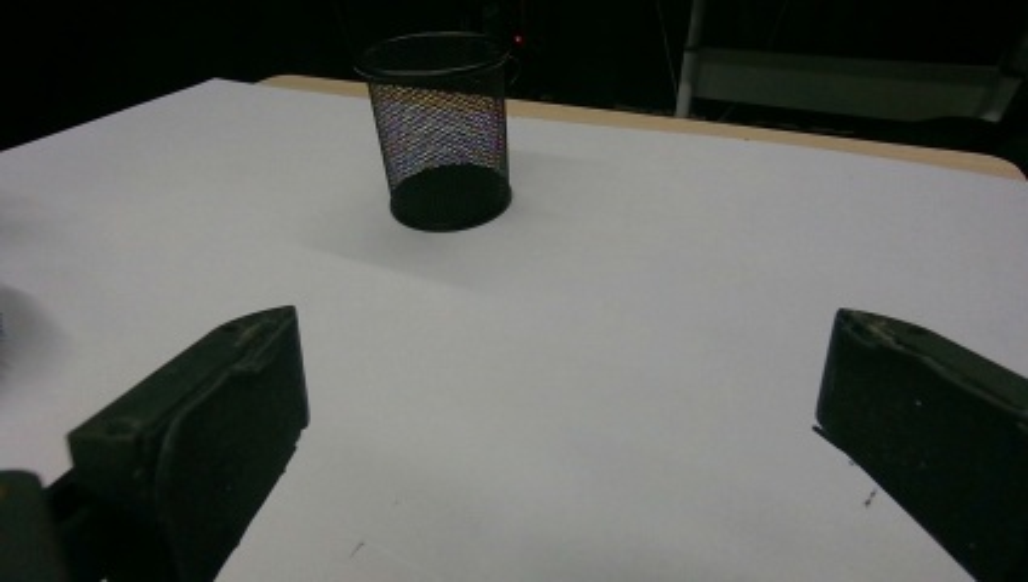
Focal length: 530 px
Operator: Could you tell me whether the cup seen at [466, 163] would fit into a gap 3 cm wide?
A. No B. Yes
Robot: A
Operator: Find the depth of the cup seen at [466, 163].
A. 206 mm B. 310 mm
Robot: B
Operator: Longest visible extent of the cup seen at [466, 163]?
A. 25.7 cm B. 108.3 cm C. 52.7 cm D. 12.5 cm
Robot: D
